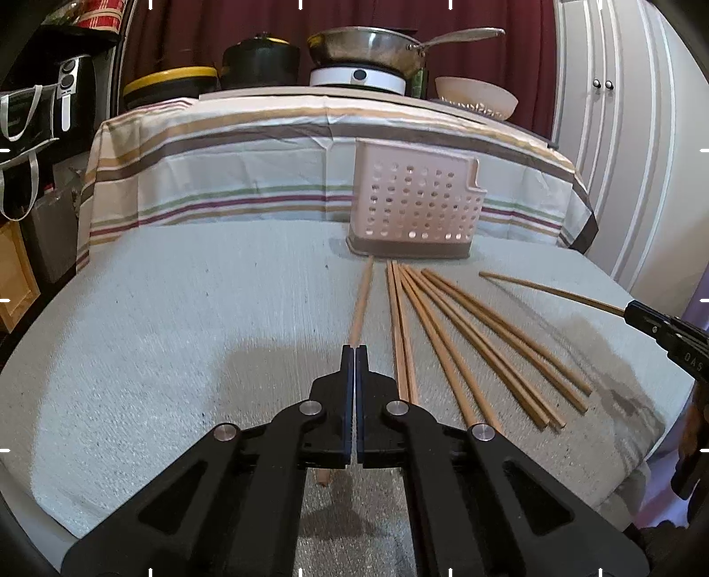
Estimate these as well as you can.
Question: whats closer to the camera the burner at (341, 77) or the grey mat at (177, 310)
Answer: The grey mat.

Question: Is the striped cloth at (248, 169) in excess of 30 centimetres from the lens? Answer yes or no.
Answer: Yes.

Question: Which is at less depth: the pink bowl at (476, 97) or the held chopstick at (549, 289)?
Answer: The held chopstick.

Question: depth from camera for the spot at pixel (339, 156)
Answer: 47.4 centimetres.

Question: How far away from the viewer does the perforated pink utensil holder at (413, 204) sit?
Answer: 32.7 centimetres.

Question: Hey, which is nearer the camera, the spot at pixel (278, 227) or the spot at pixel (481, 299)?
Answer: The spot at pixel (481, 299).

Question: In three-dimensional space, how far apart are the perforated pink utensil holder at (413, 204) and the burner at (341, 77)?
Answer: 42.1 centimetres.

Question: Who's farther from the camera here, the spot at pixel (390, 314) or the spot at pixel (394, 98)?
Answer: The spot at pixel (394, 98).

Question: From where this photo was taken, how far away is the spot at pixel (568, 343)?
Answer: 23.5 centimetres.

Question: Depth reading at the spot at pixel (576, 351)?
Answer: 22.5 centimetres.

